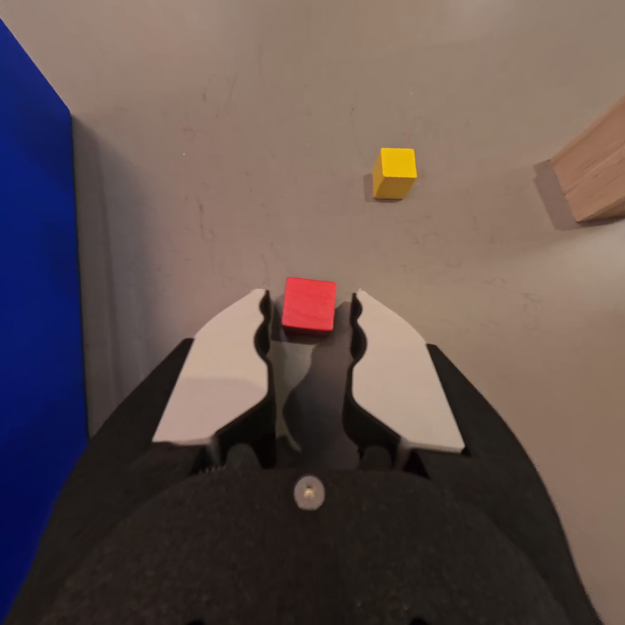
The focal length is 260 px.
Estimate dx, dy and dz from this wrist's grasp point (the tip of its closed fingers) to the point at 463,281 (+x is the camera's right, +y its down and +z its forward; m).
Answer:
(0.093, -0.009, 0.017)

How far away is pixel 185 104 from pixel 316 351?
0.19 meters

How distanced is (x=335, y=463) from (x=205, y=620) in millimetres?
109

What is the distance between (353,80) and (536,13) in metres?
0.17

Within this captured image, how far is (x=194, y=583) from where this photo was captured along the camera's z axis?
0.04 meters

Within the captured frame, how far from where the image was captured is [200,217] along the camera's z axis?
0.16 meters

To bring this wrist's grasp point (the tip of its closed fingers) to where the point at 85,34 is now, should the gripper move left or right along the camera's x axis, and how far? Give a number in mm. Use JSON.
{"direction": "left", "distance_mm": 163}

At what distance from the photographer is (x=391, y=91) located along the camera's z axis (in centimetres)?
19.1

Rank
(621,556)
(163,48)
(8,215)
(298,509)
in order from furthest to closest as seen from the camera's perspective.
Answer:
(163,48)
(621,556)
(8,215)
(298,509)

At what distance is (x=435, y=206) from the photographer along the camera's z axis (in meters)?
0.17

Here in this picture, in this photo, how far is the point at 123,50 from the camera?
18.8cm

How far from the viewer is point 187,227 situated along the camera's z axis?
6.33 inches

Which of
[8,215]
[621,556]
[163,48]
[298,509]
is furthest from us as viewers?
[163,48]

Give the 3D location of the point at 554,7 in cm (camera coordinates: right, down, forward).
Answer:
(20.2, -25.4, 21.8)

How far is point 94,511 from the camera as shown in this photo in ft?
0.16

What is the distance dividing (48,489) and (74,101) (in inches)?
9.09

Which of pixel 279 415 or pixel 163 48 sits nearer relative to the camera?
pixel 279 415

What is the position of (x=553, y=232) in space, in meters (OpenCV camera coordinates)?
(0.157, -0.052, 0.171)

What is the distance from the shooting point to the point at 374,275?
16.0cm

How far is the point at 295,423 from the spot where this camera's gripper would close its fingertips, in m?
0.07

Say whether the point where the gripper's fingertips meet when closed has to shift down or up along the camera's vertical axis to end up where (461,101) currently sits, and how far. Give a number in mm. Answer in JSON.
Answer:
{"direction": "up", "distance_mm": 145}

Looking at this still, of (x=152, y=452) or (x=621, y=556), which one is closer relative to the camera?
(x=152, y=452)

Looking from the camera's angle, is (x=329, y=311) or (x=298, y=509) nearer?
(x=298, y=509)

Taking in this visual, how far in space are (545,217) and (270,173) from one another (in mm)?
184

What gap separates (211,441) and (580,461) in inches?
7.56

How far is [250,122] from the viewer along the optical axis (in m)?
0.18

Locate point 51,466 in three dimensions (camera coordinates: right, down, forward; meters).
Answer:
(-0.105, 0.062, 0.106)
